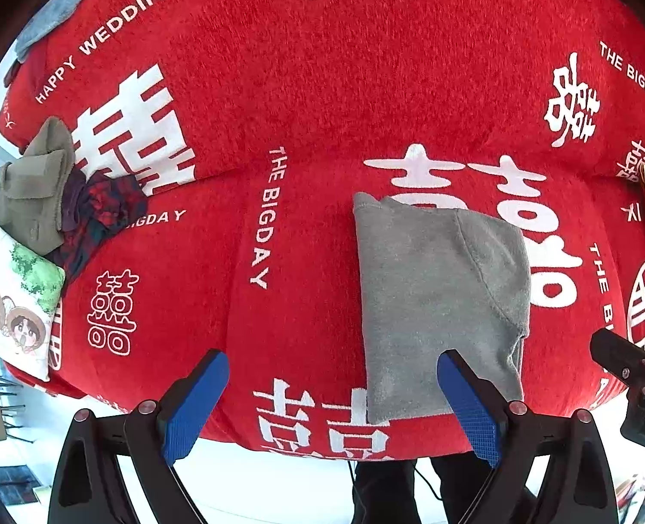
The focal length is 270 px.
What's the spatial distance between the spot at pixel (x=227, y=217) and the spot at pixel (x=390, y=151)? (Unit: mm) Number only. 339
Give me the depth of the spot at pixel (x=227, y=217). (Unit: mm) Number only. 494
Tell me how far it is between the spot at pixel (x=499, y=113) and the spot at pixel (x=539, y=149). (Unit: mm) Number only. 148
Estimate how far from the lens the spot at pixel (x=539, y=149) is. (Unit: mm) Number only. 378
